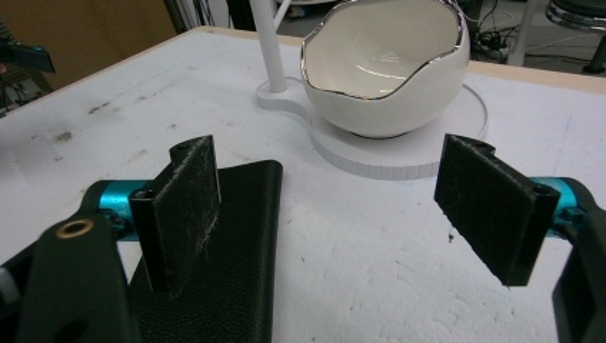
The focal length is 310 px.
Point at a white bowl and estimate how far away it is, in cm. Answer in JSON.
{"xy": [386, 49], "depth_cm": 30.0}
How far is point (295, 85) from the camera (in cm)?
37.8
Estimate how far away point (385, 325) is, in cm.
17.3
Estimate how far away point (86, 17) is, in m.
1.605
